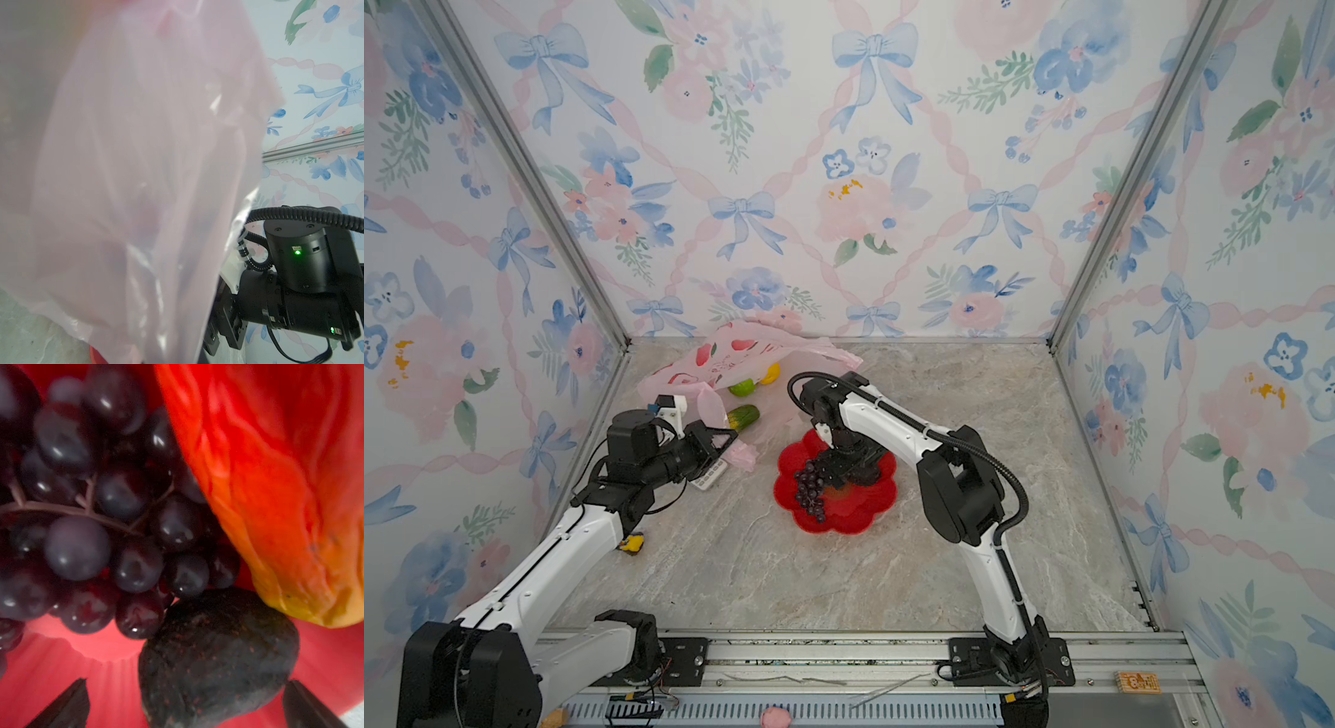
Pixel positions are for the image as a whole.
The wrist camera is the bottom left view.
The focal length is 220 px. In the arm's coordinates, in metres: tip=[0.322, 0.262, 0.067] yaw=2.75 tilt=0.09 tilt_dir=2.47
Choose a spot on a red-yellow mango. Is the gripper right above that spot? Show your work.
Red-yellow mango: at (299, 485)
Spot straight below the gripper: (184, 693)
Offset right in the picture: about 0.019 m
Offset up in the picture: about 0.082 m
Picture right, in the arm's axes = (cos(yaw), sin(yaw)) = (cos(2.75), sin(2.75)) = (-0.924, 0.382)
Picture up, in the arm's axes = (-sin(yaw), cos(yaw)) = (-0.382, -0.924)
Move = offset right * picture right + offset up * picture up = 0.019 * (-0.924, 0.382) + 0.082 * (-0.382, -0.924) = (-0.049, -0.069) m
New position = tip + move = (0.322, 0.262) + (-0.049, -0.069) = (0.273, 0.193) m
Distance to move = sqrt((-0.049)^2 + (-0.069)^2) = 0.085 m
Lined up (within 0.02 m)? 0.085 >= 0.02, so no
